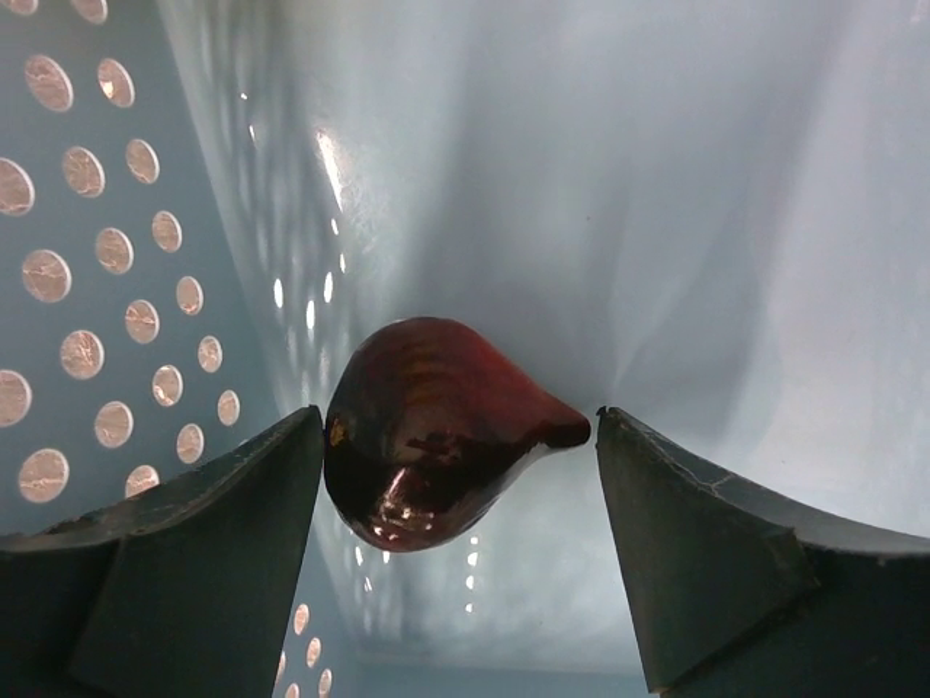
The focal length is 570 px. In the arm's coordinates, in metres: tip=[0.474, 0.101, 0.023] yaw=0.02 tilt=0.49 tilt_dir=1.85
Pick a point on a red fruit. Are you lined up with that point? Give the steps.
Red fruit: pixel (438, 422)
Spot straight below the gripper: (457, 414)
Gap right in the picture ~ -0.001 m
Gap up in the picture ~ 0.014 m
Picture right, in the arm's axes = (cos(yaw), sin(yaw)) = (cos(0.02), sin(0.02)) = (1.000, 0.020)
Picture up, in the arm's axes = (-sin(yaw), cos(yaw)) = (-0.020, 1.000)
Move = gap right * picture right + gap up * picture up = -0.001 * (1.000, 0.020) + 0.014 * (-0.020, 1.000) = (-0.001, 0.014) m
Target = tip + move = (0.474, 0.101) + (-0.001, 0.014) = (0.473, 0.115) m
Distance to move = sqrt((-0.001)**2 + 0.014**2) = 0.014 m
Lined up (within 0.02 m)? 0.014 < 0.02, so yes
